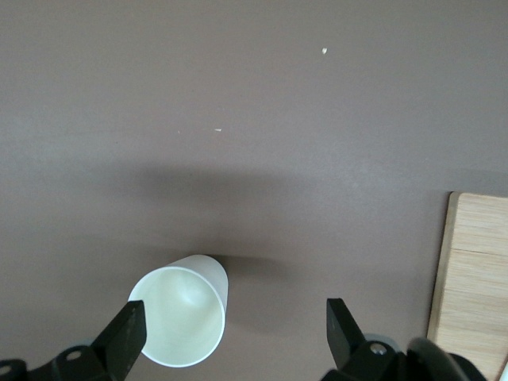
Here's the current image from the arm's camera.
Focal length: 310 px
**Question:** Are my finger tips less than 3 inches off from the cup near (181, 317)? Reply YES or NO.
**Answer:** NO

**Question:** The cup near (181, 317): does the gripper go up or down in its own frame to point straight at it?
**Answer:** down

